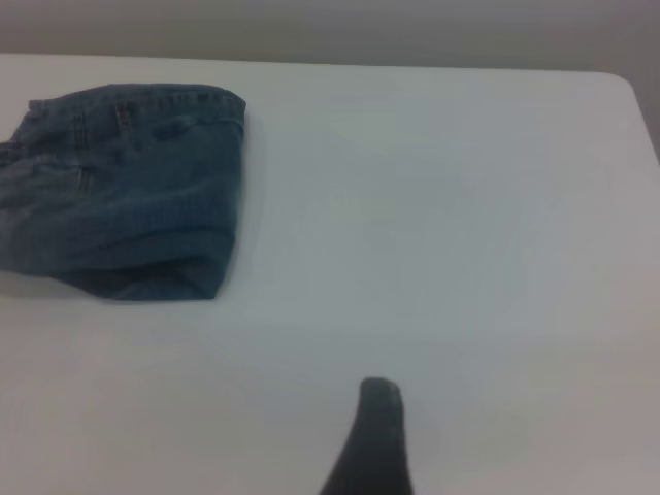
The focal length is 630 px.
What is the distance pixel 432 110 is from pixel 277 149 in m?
0.18

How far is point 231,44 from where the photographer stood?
0.84m

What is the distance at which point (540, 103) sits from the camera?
27.63 inches

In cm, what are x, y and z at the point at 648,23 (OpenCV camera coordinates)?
(38.3, -27.4, 75.0)

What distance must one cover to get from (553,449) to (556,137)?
0.35 meters

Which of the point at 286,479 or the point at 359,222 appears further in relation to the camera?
the point at 359,222

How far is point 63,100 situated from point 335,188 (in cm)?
31.8

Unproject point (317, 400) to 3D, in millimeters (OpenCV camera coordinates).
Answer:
(-6, 112, 475)

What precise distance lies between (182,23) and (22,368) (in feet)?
1.68

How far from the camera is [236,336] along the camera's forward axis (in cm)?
51.0

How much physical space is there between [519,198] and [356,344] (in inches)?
9.08

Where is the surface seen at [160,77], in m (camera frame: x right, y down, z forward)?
(-0.201, -0.214, 0.769)

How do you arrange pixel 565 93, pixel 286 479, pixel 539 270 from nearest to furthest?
pixel 286 479 < pixel 539 270 < pixel 565 93

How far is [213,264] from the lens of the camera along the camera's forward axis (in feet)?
1.75

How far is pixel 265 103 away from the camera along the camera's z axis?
2.371 feet

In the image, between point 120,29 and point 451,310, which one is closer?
point 451,310

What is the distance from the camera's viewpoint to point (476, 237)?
1.899 ft

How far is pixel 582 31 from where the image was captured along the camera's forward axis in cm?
76.8

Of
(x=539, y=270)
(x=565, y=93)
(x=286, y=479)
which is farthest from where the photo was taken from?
(x=565, y=93)

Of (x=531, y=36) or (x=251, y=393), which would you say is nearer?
(x=251, y=393)

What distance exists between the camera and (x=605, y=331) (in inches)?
20.23

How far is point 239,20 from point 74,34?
0.756ft

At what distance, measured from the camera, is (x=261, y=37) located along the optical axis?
82.4cm
